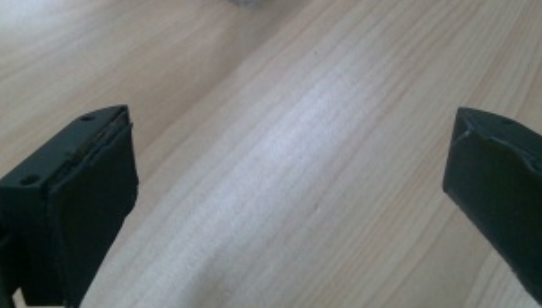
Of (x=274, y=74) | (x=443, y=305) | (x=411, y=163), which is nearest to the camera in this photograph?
(x=443, y=305)

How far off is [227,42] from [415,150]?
110 millimetres

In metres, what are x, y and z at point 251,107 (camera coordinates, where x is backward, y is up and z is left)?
(-0.190, 0.023, 0.010)

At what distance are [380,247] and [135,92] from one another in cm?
13.5

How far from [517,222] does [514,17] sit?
0.193 meters

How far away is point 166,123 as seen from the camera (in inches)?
7.28

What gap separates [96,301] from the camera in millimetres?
151

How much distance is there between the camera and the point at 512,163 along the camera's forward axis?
0.077 metres

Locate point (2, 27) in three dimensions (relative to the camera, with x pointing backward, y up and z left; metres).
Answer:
(-0.209, 0.070, 0.148)

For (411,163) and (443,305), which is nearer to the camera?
(443,305)

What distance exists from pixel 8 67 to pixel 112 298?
0.133 m

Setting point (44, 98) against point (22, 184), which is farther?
point (44, 98)

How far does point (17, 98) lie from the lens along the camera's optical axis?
0.622ft

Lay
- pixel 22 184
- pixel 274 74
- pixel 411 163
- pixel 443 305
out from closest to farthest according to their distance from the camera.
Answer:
pixel 22 184 < pixel 443 305 < pixel 411 163 < pixel 274 74

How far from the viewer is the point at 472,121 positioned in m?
0.089

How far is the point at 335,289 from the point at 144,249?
0.078 meters

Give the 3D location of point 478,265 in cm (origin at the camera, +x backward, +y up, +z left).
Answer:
(-15.9, -4.5, -8.3)

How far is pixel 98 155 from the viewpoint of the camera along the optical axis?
0.080 metres

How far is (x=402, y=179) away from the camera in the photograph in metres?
0.175

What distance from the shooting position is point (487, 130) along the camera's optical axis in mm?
85

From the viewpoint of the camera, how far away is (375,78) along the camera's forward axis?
19.9 centimetres

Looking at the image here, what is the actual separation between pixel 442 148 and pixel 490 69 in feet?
0.193

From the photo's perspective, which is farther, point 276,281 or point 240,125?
point 240,125
